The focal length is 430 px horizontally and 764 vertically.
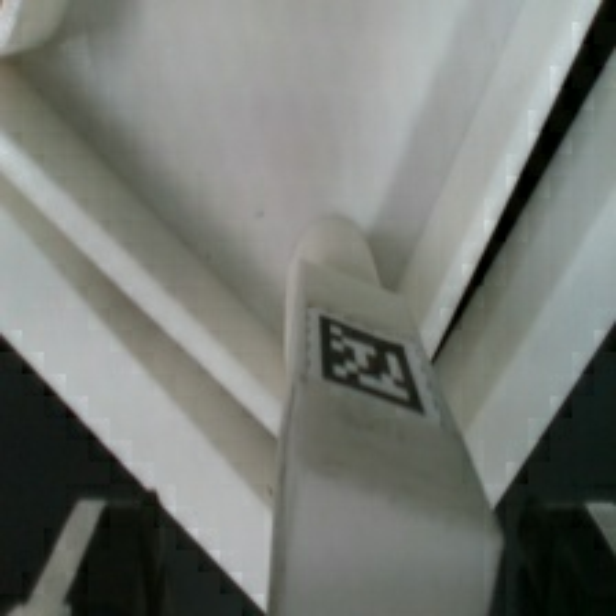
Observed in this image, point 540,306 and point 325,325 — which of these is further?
point 540,306

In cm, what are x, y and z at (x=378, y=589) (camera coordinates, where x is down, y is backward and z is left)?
(2.3, -6.3, -0.9)

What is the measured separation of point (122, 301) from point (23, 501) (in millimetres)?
83

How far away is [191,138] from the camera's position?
14.4 centimetres

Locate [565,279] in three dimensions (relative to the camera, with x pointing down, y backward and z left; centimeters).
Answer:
(-0.4, -13.1, -7.6)

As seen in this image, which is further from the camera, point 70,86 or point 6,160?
point 70,86

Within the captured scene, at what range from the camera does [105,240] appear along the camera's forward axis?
12.1cm

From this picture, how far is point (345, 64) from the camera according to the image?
0.142m

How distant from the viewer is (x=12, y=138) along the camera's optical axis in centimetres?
11.6

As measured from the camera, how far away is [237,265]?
0.154m

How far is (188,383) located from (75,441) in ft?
0.199

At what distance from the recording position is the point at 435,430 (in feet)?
0.255

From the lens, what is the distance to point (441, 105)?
0.480ft

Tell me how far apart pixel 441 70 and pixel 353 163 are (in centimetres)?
3.3

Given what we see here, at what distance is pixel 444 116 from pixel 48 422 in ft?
0.519

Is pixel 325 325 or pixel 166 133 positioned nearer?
pixel 325 325

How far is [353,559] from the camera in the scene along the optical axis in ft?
0.202

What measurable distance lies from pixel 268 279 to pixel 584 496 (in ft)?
0.471

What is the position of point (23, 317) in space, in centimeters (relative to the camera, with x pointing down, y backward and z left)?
(0.2, -12.5, 8.3)

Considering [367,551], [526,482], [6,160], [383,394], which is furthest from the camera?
[526,482]

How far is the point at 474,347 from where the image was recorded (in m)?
0.146

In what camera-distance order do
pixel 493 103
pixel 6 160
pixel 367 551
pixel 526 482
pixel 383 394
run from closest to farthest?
pixel 367 551 → pixel 383 394 → pixel 6 160 → pixel 493 103 → pixel 526 482
